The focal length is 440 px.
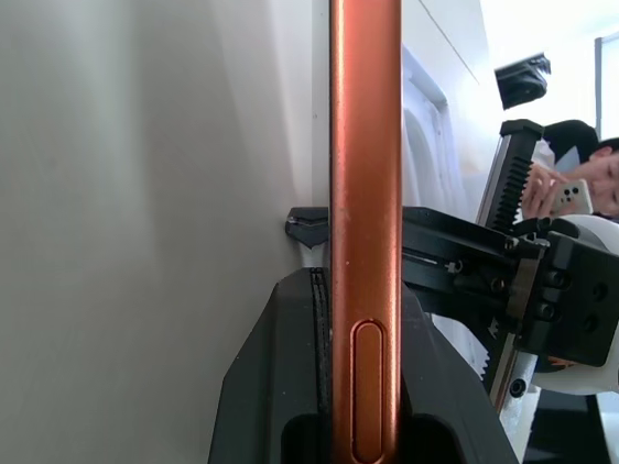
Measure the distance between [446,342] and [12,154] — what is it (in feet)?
0.260

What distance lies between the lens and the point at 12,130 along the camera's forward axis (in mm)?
72

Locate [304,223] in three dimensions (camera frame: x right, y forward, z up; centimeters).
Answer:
(-0.2, 12.6, 0.2)

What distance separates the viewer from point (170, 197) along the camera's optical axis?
0.318 ft

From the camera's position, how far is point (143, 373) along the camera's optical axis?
0.267 ft

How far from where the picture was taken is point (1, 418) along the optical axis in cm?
6.4

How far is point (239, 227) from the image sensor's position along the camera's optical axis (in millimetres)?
114

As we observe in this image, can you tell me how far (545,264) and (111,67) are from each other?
127 mm

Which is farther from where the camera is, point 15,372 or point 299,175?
point 299,175

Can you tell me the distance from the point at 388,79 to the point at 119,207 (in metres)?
0.057

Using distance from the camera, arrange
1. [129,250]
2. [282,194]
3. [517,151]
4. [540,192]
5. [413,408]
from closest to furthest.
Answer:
[413,408], [129,250], [282,194], [517,151], [540,192]

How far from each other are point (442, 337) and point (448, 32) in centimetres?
43.2

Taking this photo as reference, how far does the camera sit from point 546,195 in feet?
2.798

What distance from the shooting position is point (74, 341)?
0.241 feet

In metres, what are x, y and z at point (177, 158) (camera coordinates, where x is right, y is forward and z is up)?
(-0.031, 0.101, 0.017)

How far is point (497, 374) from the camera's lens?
0.139 metres

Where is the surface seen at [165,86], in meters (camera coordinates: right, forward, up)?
(-0.034, 0.102, 0.035)

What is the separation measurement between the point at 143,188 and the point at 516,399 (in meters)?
0.132

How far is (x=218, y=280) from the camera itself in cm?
10.2

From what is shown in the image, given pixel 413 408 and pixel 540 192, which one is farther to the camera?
pixel 540 192

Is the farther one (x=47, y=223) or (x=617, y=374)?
(x=617, y=374)

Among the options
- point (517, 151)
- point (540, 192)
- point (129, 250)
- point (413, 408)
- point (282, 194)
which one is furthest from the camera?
point (540, 192)

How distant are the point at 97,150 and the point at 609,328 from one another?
0.149m
